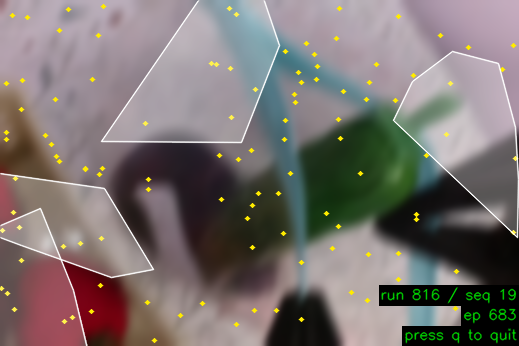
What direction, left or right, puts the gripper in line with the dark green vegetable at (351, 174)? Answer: right
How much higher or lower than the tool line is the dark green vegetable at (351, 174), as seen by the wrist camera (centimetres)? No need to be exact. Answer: 3 cm up
